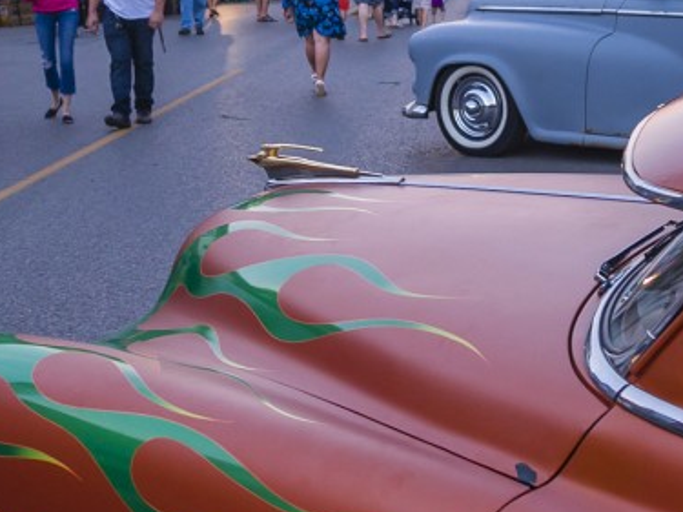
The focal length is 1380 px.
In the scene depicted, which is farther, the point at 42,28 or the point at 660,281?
the point at 42,28

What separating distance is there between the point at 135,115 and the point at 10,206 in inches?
141

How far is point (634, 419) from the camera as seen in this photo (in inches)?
74.9

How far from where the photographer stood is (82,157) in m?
10.1

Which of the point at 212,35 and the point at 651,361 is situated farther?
the point at 212,35

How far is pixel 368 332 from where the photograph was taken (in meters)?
2.38

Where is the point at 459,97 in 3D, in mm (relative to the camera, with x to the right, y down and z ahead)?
(843, -1126, 9739)

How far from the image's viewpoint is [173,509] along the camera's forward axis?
7.18 feet

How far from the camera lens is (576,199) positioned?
3103 mm

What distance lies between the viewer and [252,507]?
210 cm

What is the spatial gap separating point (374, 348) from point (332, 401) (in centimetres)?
12

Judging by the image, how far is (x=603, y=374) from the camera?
2.00 meters

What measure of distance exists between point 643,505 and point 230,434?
69 centimetres

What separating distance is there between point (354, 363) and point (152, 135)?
888 centimetres

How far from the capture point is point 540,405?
2040 mm

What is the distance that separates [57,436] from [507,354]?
78 centimetres

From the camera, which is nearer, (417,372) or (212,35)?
(417,372)

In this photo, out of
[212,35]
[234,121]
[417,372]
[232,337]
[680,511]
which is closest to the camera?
[680,511]

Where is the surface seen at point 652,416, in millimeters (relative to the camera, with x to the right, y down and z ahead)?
(427, 219, 1885)

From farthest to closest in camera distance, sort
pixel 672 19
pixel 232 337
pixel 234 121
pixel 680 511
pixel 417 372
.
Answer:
pixel 234 121 → pixel 672 19 → pixel 232 337 → pixel 417 372 → pixel 680 511

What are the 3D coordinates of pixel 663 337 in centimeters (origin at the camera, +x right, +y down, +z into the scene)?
(45, 11, 190)

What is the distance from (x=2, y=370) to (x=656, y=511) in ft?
4.16

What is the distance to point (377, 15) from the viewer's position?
23.1 meters
